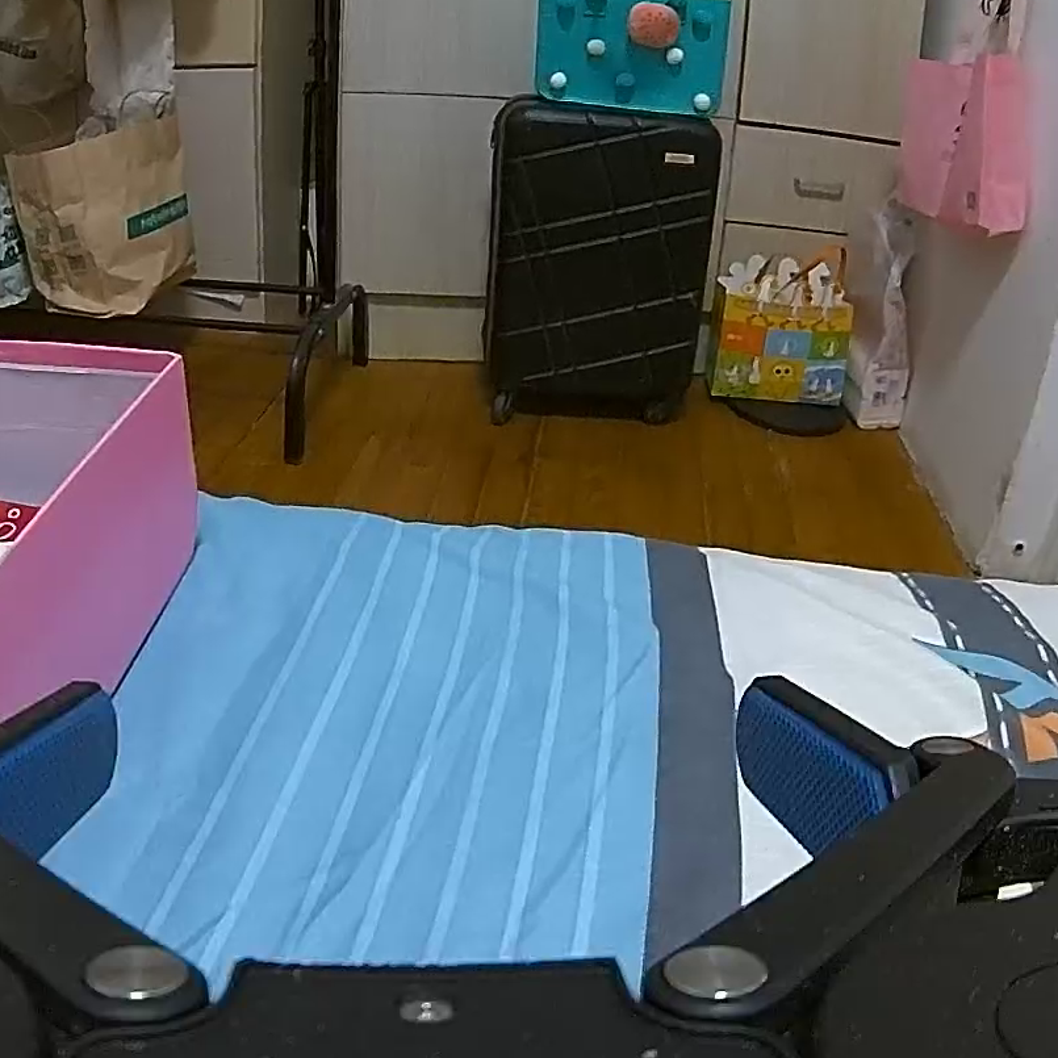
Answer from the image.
Prompt: If you stood in front of the camera, facing it, which way, left or right, would you turn your head to look straight at the pink box near (118, 527)?
[1] right [2] left
Response: 1

Prompt: To push the pink box near (118, 527) off the nearer of the photo's left and right edges, which side of it do I poke, left or right?
[1] right [2] left
Response: 1

